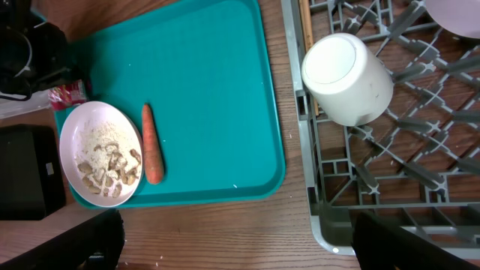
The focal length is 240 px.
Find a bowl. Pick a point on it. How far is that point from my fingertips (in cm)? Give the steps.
Where the fingertips would meet: at (237, 223), depth ≈ 9.5 cm
Bowl: at (97, 127), depth ≈ 42.9 cm
Forward = object depth - fingertip depth = 42.9 - 9.5 = 33.4 cm
Right of the fingertips ≈ -24.8 cm
Down from the fingertips ≈ -4.6 cm
Distance = sqrt(forward^2 + right^2 + down^2) = sqrt(33.4^2 + (-24.8)^2 + (-4.6)^2) = 41.9 cm
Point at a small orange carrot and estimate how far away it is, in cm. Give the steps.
Position in the image: (152, 158)
Edge pixels: (145, 103), (156, 184)
Apparent size = sqrt((156 - 145)^2 + (184 - 103)^2) = 82 px
True size ≈ 13.0 cm
Distance = focal length * true size / apparent size = 240 * 13.0 / 82 = 38.0 cm
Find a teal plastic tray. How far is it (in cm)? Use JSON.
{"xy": [178, 59], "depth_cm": 37.8}
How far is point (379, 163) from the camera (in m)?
0.306
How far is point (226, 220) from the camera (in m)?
0.383
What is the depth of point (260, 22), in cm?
32.0
